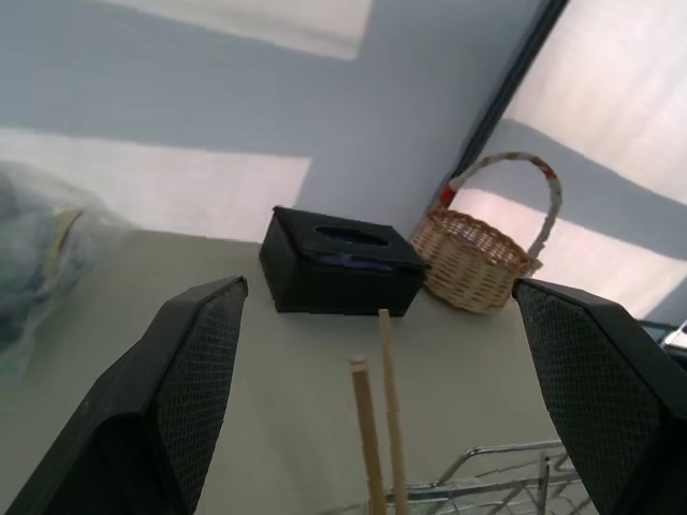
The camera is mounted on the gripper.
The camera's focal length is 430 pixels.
Estimate the distance that separates pixel (493, 87) and pixel (157, 356). I need it in cm. Answer in JSON.
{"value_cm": 93.5}
Distance between pixel (323, 33) and pixel (654, 370) please
I need it in cm. Answer in JSON.
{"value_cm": 71.9}
depth of pixel (142, 372)
I need it in cm. Answer in JSON.
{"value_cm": 6.3}
